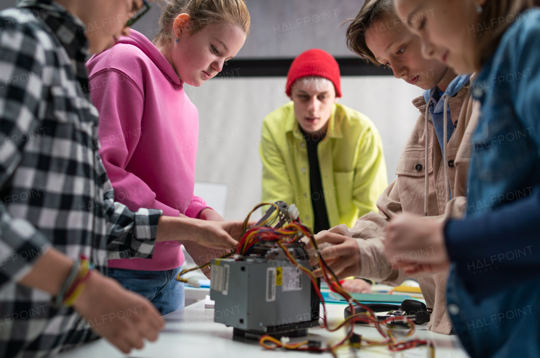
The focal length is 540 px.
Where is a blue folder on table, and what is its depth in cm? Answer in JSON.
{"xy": [365, 298], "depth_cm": 124.5}
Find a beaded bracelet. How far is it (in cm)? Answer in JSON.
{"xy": [75, 282], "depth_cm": 59.8}
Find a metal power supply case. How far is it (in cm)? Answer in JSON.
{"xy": [263, 296], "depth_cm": 80.1}
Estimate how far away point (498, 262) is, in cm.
59.8
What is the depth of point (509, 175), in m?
0.64
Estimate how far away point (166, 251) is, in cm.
102.6
